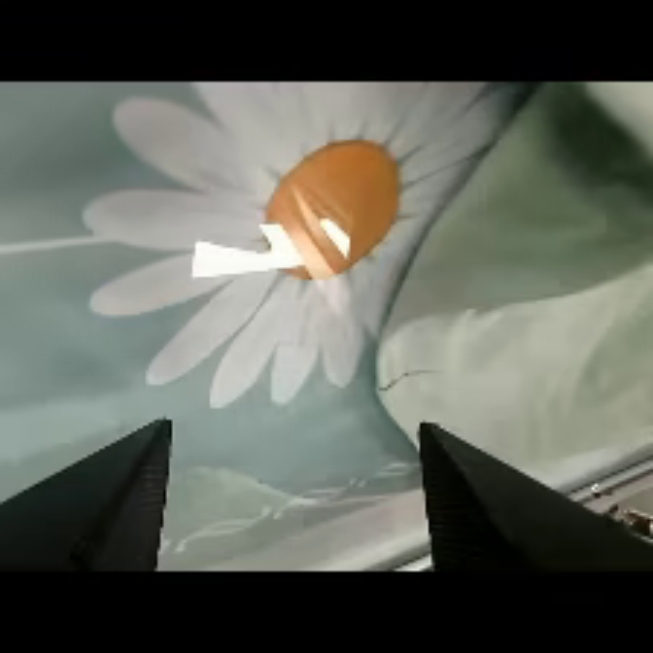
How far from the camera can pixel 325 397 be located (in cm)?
21.5

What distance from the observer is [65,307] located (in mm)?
150

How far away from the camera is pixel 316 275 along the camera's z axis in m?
0.182

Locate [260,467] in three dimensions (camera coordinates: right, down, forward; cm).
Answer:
(-1.3, 4.1, 22.0)

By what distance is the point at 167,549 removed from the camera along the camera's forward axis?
0.220m

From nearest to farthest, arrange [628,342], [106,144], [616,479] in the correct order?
[106,144], [628,342], [616,479]

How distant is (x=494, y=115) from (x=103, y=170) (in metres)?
0.102

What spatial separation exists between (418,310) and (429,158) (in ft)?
0.167

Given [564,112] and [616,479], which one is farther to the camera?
[616,479]

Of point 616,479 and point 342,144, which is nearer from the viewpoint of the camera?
point 342,144

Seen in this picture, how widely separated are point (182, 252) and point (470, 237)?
90 mm

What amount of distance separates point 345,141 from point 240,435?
9.0cm

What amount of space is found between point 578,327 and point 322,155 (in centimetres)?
15.6

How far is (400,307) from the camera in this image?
20.8 cm

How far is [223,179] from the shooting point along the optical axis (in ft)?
0.496

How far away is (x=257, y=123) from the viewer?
0.148 metres

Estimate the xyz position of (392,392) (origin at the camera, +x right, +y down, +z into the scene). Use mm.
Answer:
(29, 18, 232)

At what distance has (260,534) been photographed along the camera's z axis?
0.804 feet

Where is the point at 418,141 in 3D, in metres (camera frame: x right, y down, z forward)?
(0.028, -0.049, 0.173)

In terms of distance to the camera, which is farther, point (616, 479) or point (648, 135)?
point (616, 479)

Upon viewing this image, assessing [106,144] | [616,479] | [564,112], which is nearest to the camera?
[106,144]

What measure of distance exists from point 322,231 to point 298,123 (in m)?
0.030

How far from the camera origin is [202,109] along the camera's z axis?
14.0 centimetres
